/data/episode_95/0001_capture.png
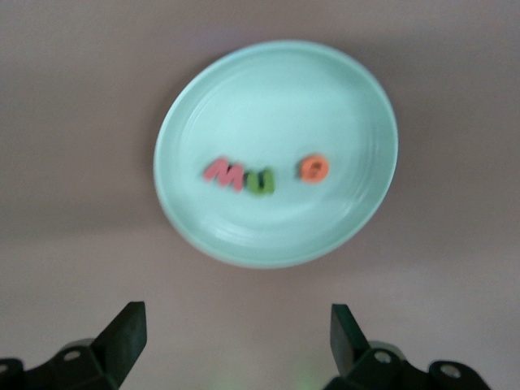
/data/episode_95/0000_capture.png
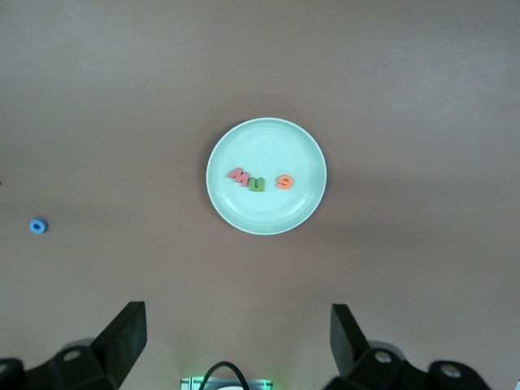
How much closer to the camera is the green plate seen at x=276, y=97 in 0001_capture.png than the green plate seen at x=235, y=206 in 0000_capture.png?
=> 11.9 inches.
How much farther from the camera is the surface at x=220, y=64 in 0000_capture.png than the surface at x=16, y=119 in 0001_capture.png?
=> 9.9 inches.
